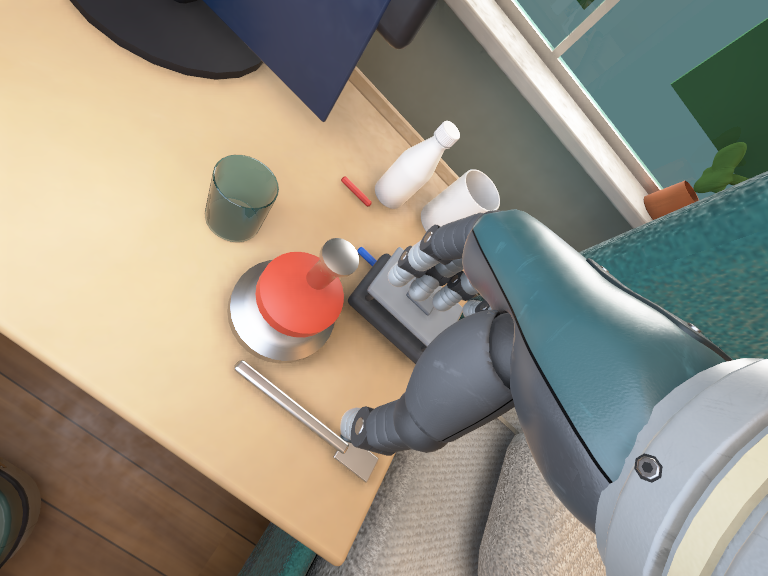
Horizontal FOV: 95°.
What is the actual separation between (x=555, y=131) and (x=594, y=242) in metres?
0.469

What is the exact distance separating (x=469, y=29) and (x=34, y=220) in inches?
38.95

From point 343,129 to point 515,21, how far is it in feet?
2.464

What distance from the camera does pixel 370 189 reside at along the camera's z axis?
22.55 inches

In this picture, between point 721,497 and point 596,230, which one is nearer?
point 721,497

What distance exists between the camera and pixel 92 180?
0.365 metres

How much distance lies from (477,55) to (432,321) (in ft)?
3.071

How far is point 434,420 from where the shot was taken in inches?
4.28

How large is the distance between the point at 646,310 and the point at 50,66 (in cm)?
57.5

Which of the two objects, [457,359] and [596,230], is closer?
[457,359]

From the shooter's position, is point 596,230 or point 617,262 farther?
point 596,230

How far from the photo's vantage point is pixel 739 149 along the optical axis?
34.93 inches

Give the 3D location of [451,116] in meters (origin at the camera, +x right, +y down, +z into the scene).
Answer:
(0.226, -0.574, 1.171)

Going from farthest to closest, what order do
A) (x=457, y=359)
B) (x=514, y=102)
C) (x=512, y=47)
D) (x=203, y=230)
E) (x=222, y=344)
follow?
(x=514, y=102) > (x=512, y=47) > (x=203, y=230) > (x=222, y=344) > (x=457, y=359)

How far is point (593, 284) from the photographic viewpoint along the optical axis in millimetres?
87

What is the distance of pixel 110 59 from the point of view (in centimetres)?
41.8

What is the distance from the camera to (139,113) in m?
0.415

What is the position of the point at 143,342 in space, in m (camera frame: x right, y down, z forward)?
(-0.235, 0.053, 0.341)

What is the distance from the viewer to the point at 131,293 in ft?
1.148

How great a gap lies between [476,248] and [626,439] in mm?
75

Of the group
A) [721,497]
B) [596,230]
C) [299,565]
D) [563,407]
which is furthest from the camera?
[596,230]

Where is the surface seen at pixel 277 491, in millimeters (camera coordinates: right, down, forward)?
(-109, 209, 359)

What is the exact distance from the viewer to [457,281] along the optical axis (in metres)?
0.211
